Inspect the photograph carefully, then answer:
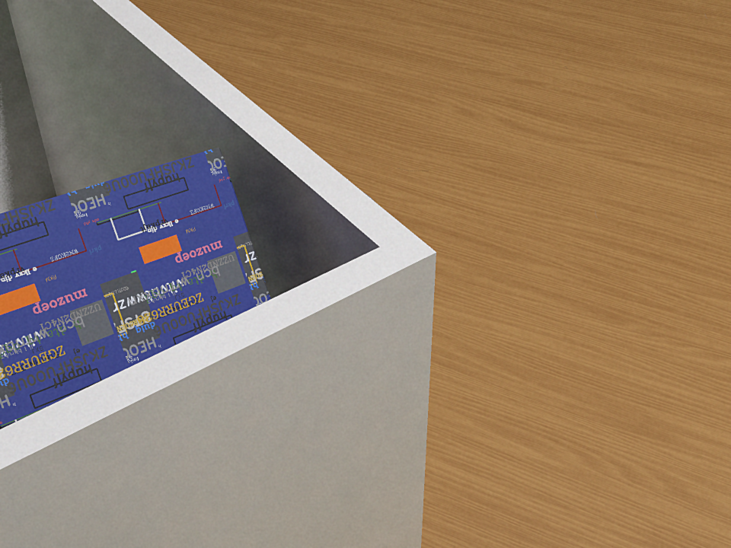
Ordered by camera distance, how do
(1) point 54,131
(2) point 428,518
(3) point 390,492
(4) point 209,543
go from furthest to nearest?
(1) point 54,131 → (2) point 428,518 → (3) point 390,492 → (4) point 209,543

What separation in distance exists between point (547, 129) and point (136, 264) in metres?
0.512

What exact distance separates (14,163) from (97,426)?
0.430 metres

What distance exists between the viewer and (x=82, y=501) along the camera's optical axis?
0.312m

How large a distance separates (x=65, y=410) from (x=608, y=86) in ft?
2.134

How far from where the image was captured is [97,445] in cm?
30.3

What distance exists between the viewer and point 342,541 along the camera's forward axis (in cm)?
42.2

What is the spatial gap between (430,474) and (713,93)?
1.496 ft

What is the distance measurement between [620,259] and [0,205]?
0.416 m

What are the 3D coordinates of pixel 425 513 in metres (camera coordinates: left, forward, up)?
(-0.031, 0.537, -0.125)

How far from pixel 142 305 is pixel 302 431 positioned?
71mm

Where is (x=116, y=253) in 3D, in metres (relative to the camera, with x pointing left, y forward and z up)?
(0.085, 0.352, 0.007)

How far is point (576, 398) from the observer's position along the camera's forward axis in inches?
23.45

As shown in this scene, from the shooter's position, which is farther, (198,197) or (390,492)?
(390,492)

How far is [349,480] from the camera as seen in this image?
0.400m

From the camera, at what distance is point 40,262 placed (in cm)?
33.9

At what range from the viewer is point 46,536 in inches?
12.24

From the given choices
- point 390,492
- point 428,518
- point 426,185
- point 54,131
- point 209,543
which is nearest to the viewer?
point 209,543

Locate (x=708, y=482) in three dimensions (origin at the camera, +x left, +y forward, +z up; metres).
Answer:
(-0.183, 0.551, -0.111)

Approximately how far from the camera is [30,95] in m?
0.663

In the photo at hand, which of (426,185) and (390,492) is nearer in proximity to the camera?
(390,492)

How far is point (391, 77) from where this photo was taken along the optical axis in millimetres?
863

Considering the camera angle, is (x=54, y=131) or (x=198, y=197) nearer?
(x=198, y=197)
